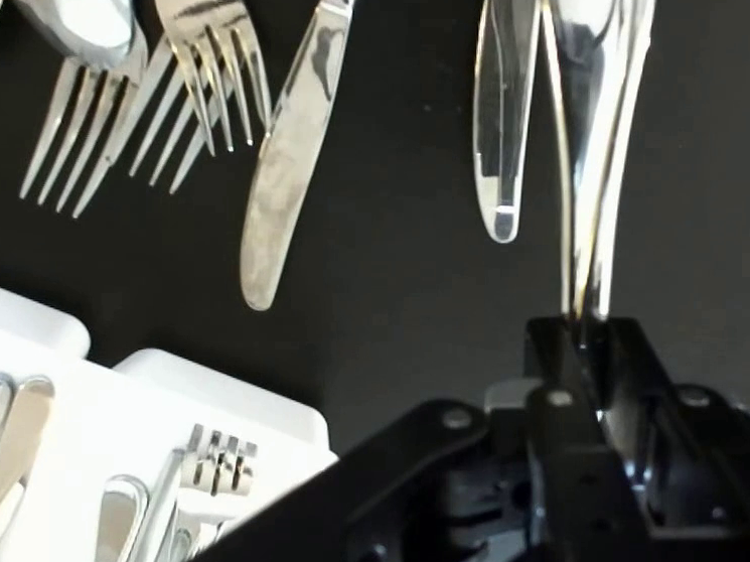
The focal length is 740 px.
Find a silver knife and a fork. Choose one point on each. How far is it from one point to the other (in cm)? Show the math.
Silver knife: pixel (302, 113), depth ≈ 24.4 cm
Fork: pixel (101, 81), depth ≈ 23.9 cm
Offset in the image plane ≈ 6.5 cm
Depth offset = 24.4 − 23.9 = 0.5 cm
Distance = √(offset in the image plane² + depth offset²) = √(6.5² + 0.5²) = 6.5 cm
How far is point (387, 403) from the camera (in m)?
0.295
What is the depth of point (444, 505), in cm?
11.8
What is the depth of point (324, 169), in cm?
25.4
